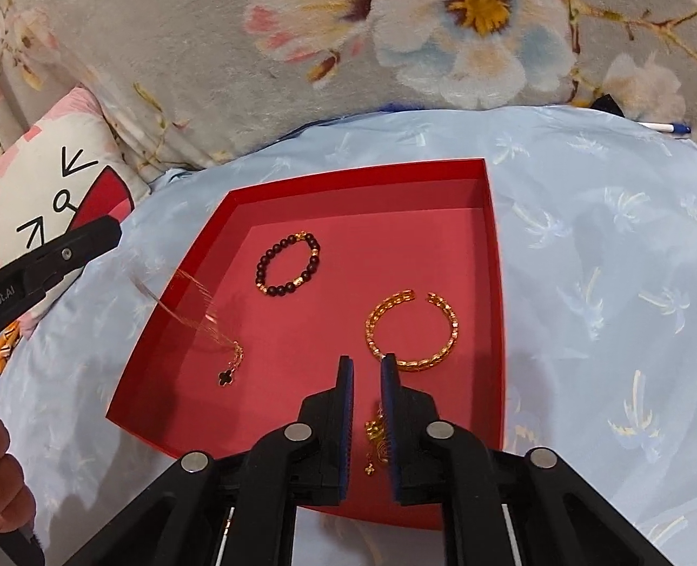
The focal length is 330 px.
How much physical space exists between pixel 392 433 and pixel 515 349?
0.137 m

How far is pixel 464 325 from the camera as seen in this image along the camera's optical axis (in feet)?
0.664

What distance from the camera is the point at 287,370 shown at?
222 mm

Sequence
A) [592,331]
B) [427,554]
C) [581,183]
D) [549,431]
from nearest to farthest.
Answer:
1. [427,554]
2. [549,431]
3. [592,331]
4. [581,183]

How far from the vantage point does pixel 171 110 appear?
0.423 m

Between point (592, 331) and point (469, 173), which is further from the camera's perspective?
point (469, 173)

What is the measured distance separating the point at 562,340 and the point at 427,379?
89 millimetres

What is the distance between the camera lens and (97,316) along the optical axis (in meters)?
0.349

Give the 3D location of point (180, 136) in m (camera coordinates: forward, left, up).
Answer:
(0.471, 0.284, 0.243)

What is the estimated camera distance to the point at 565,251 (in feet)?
0.682

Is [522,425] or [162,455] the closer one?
[522,425]

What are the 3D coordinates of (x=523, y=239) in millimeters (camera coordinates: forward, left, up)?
(225, -130, 33)

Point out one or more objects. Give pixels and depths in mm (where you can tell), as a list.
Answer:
- red tray (494, 267)
- dark bead bracelet (286, 262)
- cat-face pillow (56, 192)
- black clover pendant (227, 378): 230 mm
- open gold bangle (413, 330)

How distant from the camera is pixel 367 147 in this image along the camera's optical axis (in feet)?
1.093

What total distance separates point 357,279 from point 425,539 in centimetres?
18.5

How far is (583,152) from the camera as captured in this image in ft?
0.786

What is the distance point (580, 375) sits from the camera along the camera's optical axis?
0.514ft

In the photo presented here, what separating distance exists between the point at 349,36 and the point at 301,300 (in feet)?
0.968
